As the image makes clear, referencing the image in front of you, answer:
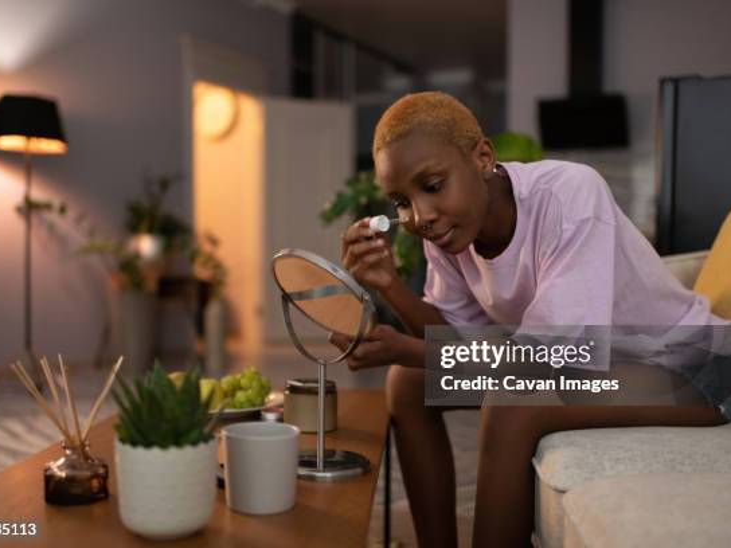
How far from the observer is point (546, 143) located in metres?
5.12

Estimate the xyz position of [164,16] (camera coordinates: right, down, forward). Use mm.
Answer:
(-1414, -1811, 5521)

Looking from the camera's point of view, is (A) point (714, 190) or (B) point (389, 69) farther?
(B) point (389, 69)

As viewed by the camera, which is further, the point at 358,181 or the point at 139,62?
the point at 139,62

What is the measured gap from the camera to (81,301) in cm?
491

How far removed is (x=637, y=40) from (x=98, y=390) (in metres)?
3.97

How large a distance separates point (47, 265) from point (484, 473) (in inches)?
161

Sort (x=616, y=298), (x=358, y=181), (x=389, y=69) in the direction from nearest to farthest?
(x=616, y=298)
(x=358, y=181)
(x=389, y=69)

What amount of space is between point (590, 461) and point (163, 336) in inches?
194

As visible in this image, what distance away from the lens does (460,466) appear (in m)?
2.54

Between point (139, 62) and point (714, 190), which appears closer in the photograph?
point (714, 190)

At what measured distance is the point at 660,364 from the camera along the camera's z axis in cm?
135

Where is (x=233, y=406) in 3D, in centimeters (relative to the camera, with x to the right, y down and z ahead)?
(-25, 25, 148)

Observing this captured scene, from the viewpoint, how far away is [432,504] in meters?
1.45

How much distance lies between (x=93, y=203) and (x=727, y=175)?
395cm

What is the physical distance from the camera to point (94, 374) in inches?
182

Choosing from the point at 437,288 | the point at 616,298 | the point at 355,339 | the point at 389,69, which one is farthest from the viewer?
the point at 389,69

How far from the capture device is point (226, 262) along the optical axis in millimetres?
7247

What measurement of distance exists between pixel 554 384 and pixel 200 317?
14.2 ft

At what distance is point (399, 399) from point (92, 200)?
397 centimetres

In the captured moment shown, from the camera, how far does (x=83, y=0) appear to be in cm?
493

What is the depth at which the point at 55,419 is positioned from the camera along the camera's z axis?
3.27ft

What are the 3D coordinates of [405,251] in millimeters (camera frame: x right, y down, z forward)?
(157, -88, 3125)
